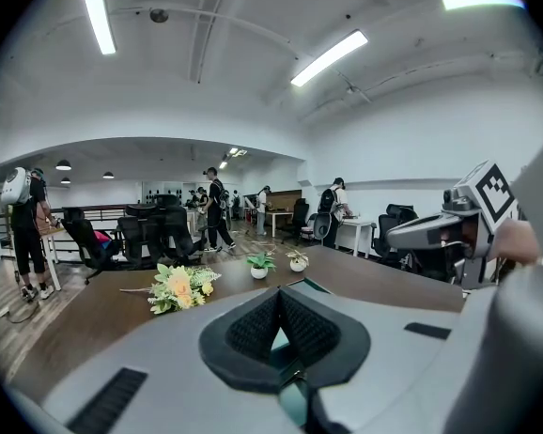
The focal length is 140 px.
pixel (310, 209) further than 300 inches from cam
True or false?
false
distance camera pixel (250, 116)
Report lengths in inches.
approximately 98.8 inches
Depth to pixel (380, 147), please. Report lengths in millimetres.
approximately 1872 millimetres
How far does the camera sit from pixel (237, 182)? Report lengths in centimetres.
approximately 576.2 centimetres
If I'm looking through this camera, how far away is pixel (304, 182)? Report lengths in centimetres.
approximately 342.6 centimetres
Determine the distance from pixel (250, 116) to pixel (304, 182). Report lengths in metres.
approximately 1.985 metres
